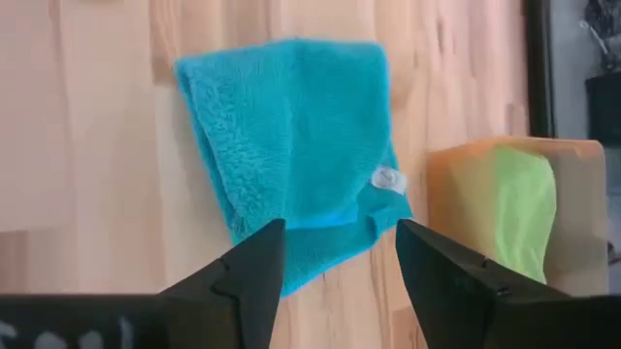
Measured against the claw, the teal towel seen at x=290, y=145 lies left.
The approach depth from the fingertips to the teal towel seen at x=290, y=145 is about 11cm.
